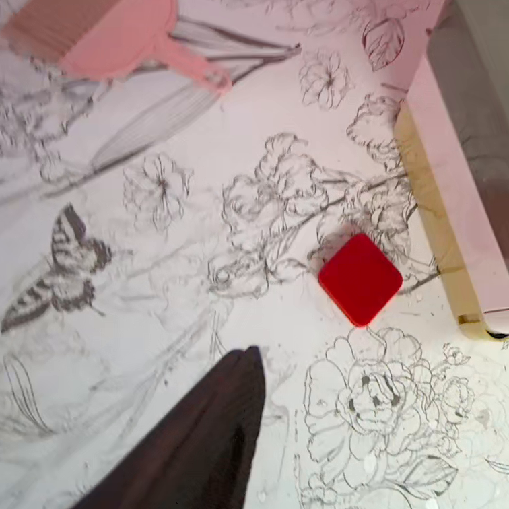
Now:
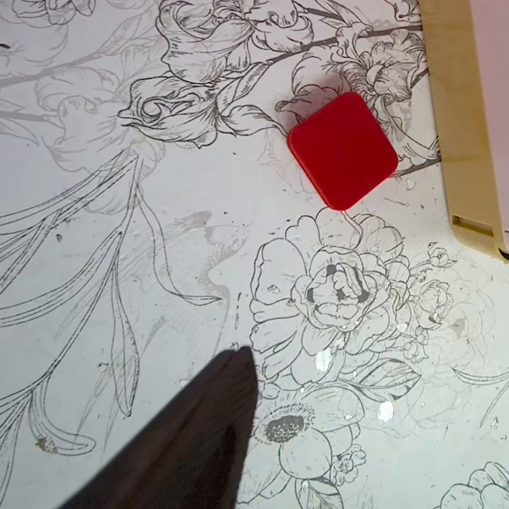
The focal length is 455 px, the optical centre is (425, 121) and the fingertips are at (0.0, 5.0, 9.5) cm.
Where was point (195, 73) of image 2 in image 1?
[249, 243]
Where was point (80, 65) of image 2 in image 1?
[176, 254]
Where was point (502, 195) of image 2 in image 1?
[475, 285]
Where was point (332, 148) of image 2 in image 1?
[348, 278]
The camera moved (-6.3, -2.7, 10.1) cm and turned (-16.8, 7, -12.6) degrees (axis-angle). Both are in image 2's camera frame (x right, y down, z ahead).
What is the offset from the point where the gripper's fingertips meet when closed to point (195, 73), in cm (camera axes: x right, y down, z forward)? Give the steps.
In image 1: (249, 243)
Lens distortion: small, but non-square pixels can throw off triangulation
Depth: about 27.5 cm
Right of the camera: about -13.9 cm
Down from the camera: about -2.7 cm
From the fingertips = (right, down, depth) - fingertips = (-13.9, -2.7, 27.5) - (0.0, 5.0, 9.5) = (-13.9, -7.7, 18.0) cm
Would closing now pinch that exact spot? no
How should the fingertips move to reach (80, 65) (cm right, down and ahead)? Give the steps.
In image 1: (176, 254)
Lens distortion: small, but non-square pixels can throw off triangulation
Depth: about 25.3 cm
Right of the camera: about -19.2 cm
Down from the camera: about -2.9 cm
From the fingertips = (right, down, depth) - fingertips = (-19.2, -2.9, 25.3) - (0.0, 5.0, 9.5) = (-19.2, -7.9, 15.8) cm
Would closing now pinch that exact spot? no
